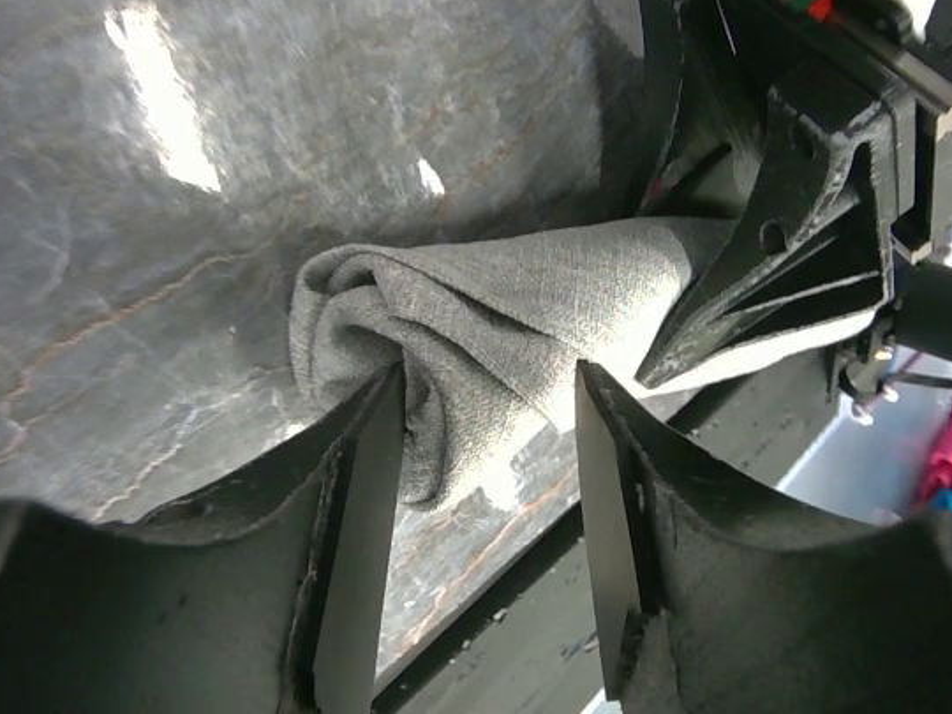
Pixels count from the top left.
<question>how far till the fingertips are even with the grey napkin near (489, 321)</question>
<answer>0.6 in</answer>
